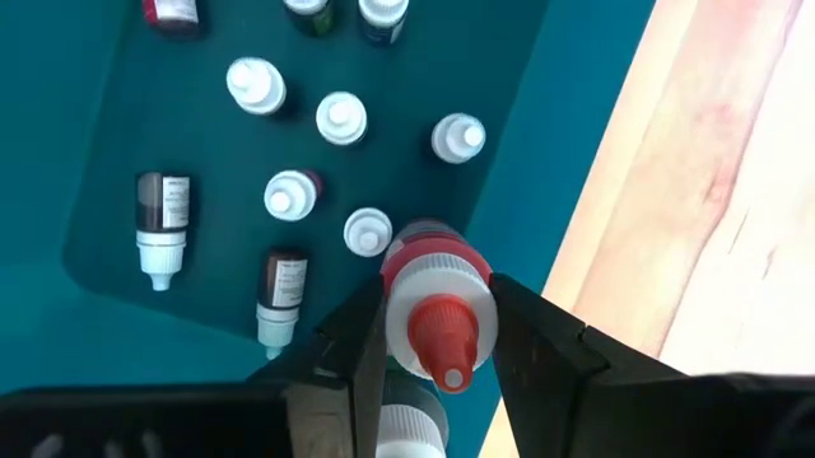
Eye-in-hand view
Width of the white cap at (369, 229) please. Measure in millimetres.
17 millimetres
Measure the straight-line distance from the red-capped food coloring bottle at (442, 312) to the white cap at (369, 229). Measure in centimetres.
6.6 centimetres
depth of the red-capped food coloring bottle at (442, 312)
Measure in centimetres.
8.9 centimetres
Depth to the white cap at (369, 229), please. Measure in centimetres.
15.0 centimetres
